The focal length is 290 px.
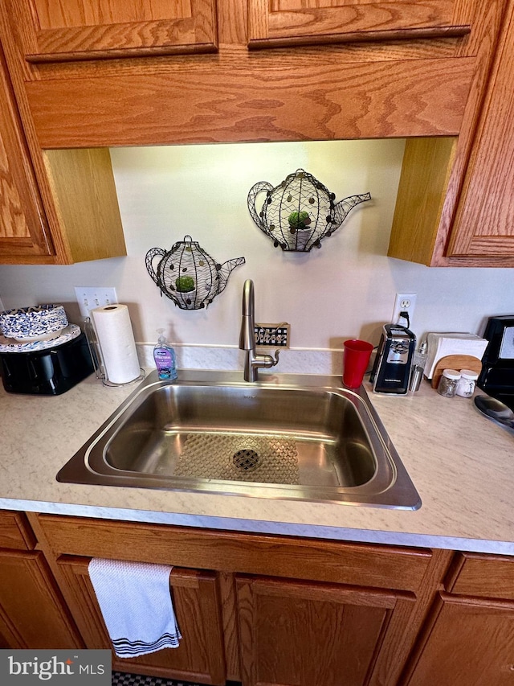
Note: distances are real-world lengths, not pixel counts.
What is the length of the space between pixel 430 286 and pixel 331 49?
78cm

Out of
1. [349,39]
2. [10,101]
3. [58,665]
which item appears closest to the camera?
[349,39]

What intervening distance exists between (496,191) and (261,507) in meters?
0.89

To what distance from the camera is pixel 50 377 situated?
105 cm

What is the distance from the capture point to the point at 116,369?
3.66 feet

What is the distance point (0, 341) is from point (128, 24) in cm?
101

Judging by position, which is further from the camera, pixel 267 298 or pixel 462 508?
pixel 267 298

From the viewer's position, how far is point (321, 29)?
572 mm

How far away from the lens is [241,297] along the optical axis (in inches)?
44.7

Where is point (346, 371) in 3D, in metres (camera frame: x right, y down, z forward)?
(0.34, 0.11, 1.11)

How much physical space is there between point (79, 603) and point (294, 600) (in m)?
0.60

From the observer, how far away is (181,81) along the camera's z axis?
0.64m

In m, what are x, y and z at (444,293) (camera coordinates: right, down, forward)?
(0.69, -0.18, 1.07)

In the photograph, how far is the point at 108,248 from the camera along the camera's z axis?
1005mm

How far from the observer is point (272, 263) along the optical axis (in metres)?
1.08

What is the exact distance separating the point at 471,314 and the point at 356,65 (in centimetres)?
89

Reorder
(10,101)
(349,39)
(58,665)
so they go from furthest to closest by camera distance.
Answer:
(58,665), (10,101), (349,39)

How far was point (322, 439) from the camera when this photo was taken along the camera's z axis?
113 centimetres

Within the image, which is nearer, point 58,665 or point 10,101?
point 10,101

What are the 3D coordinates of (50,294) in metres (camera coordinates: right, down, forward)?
(-0.86, -0.20, 1.21)

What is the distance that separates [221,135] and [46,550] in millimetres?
1118

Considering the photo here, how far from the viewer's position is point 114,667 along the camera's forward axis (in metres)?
0.98

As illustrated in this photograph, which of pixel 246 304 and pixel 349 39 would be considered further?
pixel 246 304
